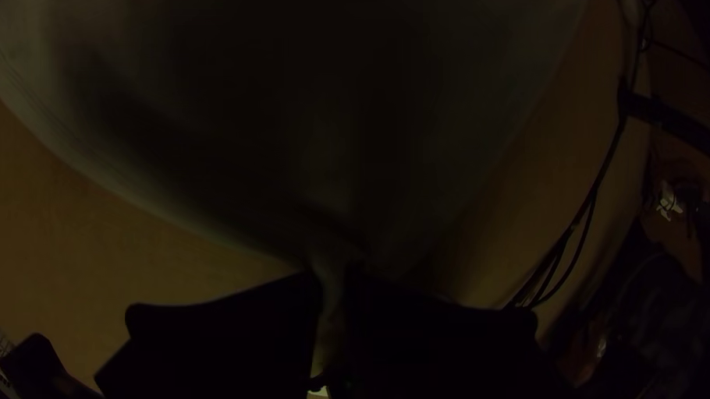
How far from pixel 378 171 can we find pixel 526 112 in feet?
0.304

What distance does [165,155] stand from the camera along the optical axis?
68mm

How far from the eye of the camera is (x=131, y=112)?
59 mm

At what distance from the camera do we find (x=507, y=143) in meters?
0.121

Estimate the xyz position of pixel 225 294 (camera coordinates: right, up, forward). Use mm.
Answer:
(-54, -41, 100)

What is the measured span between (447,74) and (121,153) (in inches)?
4.57

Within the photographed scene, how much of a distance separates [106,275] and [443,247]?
0.543ft

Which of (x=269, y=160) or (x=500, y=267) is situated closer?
(x=269, y=160)

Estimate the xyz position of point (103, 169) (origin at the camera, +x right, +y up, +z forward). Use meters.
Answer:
(-0.084, 0.011, 0.061)

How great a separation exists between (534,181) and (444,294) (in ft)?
0.294

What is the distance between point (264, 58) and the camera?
68 mm

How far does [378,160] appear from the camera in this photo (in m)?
0.092

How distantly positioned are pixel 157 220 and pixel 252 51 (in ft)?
0.221

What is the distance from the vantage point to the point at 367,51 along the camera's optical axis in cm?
7.6

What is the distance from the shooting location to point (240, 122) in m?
0.073

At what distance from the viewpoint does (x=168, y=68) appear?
0.193 ft

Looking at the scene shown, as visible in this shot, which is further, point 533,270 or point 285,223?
point 533,270

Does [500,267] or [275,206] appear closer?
[275,206]

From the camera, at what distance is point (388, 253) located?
4.30 inches

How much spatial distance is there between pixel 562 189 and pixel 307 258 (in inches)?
7.35

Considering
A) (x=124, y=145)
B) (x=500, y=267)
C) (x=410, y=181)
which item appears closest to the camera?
(x=124, y=145)

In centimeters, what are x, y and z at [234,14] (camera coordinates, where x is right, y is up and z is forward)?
(-3.4, 5.5, 5.9)

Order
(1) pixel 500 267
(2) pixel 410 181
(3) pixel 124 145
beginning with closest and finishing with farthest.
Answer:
(3) pixel 124 145, (2) pixel 410 181, (1) pixel 500 267
